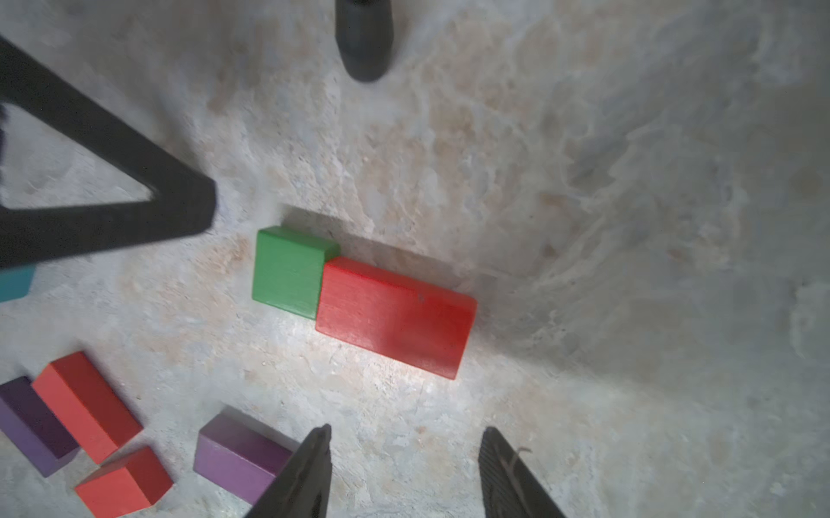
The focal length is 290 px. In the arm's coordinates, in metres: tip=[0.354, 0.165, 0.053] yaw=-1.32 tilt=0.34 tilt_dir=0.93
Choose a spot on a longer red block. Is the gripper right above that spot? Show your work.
Longer red block: at (394, 315)
Where the gripper would land: (424, 371)
Error right in the picture ~ -0.010 m
Error up in the picture ~ 0.029 m
Picture right, in the arm's axes = (cos(yaw), sin(yaw)) = (cos(-1.32), sin(-1.32)) = (0.248, -0.969)
Picture up, in the arm's axes = (-sin(yaw), cos(yaw)) = (0.969, 0.248)
Move = error right * picture right + error up * picture up = -0.010 * (0.248, -0.969) + 0.029 * (0.969, 0.248) = (0.026, 0.017) m
Goal = tip + move = (0.354, 0.165) + (0.026, 0.017) = (0.380, 0.182) m
Length of the move = sqrt(0.026**2 + 0.017**2) = 0.031 m
Lined up (within 0.02 m)? 0.031 >= 0.02, so no
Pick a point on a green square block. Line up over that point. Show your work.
Green square block: at (289, 271)
Where the gripper would land: (424, 371)
Error right in the picture ~ -0.054 m
Error up in the picture ~ 0.044 m
Picture right, in the arm's axes = (cos(yaw), sin(yaw)) = (cos(-1.32), sin(-1.32)) = (0.248, -0.969)
Picture up, in the arm's axes = (-sin(yaw), cos(yaw)) = (0.969, 0.248)
Move = error right * picture right + error up * picture up = -0.054 * (0.248, -0.969) + 0.044 * (0.969, 0.248) = (0.029, 0.063) m
Goal = tip + move = (0.354, 0.165) + (0.029, 0.063) = (0.383, 0.228) m
Length of the move = sqrt(0.029**2 + 0.063**2) = 0.069 m
Lined up already (within 0.02 m)? 0.069 >= 0.02, so no
